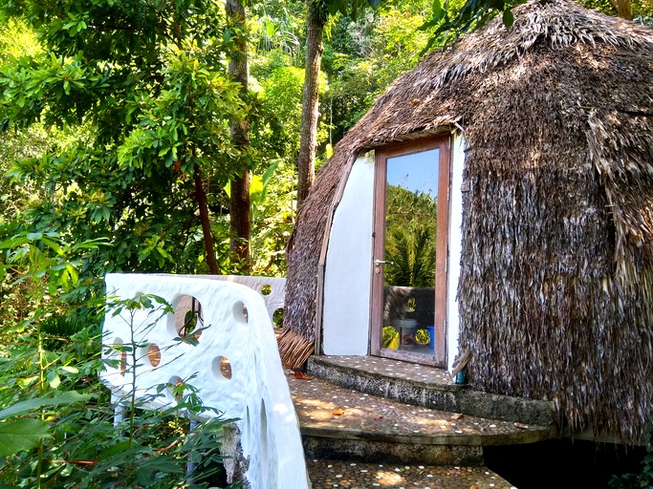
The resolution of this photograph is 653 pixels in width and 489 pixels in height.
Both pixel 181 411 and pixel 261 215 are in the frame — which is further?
pixel 261 215

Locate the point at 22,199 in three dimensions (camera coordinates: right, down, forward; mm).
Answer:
(-6237, -932, 11055)

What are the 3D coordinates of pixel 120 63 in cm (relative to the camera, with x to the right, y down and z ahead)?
(-268, -236, 702)

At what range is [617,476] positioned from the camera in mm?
3814

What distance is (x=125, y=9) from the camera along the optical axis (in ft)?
21.0

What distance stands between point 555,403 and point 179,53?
5.17 m

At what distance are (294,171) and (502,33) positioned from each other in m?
8.17

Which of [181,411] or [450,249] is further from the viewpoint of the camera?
[450,249]

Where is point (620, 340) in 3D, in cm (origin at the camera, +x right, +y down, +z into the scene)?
(198, 65, 362)

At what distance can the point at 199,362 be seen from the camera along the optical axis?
3.82m

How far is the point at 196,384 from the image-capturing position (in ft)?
12.4

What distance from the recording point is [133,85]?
21.6 feet

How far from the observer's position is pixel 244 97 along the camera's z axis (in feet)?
25.5

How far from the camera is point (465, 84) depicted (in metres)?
4.70

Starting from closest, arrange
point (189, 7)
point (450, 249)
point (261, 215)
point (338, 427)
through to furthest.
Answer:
point (338, 427), point (450, 249), point (189, 7), point (261, 215)

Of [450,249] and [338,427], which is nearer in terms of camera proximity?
[338,427]

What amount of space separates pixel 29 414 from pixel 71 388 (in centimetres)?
68

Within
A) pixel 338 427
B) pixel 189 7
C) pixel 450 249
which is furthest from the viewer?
pixel 189 7

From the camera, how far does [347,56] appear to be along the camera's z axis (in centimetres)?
1650

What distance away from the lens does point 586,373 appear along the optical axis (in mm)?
3682

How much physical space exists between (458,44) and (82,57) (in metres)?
4.20

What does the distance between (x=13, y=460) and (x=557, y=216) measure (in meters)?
3.52

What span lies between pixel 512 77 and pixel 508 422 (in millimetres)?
2699
